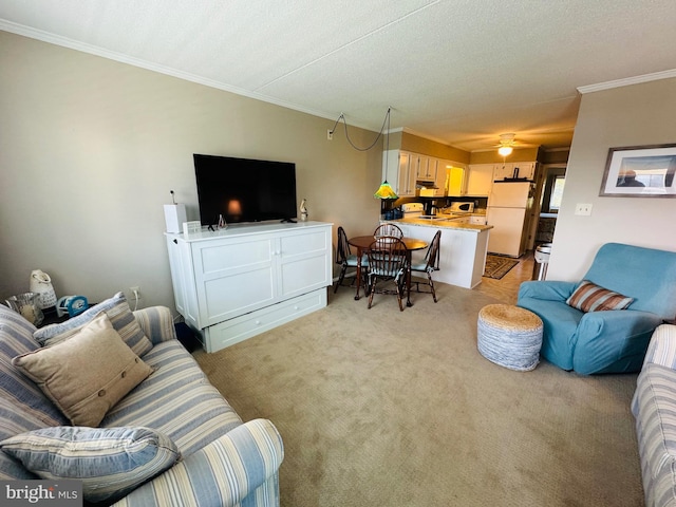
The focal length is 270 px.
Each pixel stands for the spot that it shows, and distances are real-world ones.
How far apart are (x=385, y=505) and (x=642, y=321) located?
2.22 metres

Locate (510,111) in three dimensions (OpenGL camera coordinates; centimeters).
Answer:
(223, 183, -345)

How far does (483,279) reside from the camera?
4.48m

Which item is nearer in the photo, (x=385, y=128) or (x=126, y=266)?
(x=126, y=266)

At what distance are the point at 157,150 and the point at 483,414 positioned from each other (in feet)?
10.9

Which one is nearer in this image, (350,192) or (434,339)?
(434,339)

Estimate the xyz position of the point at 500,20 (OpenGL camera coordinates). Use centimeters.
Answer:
(102, 147, -168)

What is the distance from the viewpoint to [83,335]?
123 cm

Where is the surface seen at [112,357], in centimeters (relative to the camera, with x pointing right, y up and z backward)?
(-106, -49, -126)

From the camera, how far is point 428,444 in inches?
60.6

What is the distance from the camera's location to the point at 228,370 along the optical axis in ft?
7.16

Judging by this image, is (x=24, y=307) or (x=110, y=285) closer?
(x=24, y=307)

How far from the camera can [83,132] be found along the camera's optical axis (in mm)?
2082

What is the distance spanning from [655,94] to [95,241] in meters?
5.00

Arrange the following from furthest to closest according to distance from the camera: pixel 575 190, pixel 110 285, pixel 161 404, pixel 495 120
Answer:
pixel 495 120
pixel 575 190
pixel 110 285
pixel 161 404

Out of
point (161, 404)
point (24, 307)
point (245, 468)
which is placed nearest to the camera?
point (245, 468)

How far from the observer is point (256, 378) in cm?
209

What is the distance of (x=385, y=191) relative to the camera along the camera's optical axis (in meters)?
3.52

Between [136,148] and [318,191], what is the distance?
2.09 metres

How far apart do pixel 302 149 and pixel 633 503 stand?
3.85 metres

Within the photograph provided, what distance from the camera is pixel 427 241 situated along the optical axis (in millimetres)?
4430

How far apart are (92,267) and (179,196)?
92cm

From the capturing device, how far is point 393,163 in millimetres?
4625
